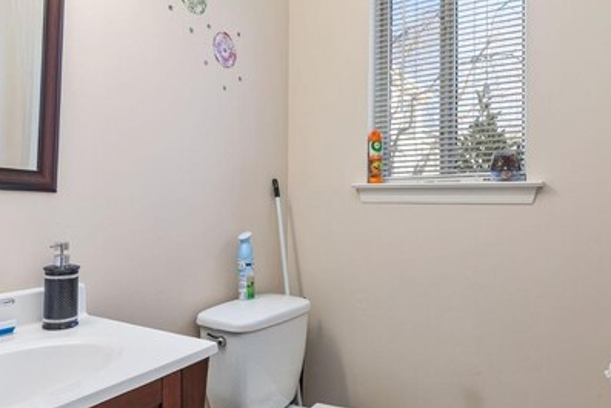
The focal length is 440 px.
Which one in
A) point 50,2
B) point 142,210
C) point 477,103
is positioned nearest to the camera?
point 50,2

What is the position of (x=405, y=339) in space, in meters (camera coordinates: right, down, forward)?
(0.38, 0.52, 1.66)

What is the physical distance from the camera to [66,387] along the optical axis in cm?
67

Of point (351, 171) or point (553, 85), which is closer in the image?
point (553, 85)

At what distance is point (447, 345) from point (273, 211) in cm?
86

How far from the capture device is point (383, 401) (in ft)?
5.60

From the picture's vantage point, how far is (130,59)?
1.27m

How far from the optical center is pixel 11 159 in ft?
3.31

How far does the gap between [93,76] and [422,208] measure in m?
1.17

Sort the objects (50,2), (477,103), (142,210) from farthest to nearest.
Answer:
(477,103)
(142,210)
(50,2)

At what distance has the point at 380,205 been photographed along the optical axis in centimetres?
171

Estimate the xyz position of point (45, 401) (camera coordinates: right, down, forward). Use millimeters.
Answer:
(-366, 278, 610)

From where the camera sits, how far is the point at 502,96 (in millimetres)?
1561

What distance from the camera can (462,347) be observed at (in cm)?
156

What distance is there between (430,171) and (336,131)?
0.42 metres

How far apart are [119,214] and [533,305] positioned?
1.34m

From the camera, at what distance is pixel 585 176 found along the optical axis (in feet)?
4.48

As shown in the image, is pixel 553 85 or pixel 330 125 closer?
pixel 553 85

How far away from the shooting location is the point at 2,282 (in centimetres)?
98

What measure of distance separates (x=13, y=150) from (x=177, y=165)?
1.59ft

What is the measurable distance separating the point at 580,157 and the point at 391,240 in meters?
0.68

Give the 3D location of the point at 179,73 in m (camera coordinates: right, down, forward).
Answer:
(-0.41, -0.43, 1.42)

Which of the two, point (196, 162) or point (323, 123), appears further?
point (323, 123)
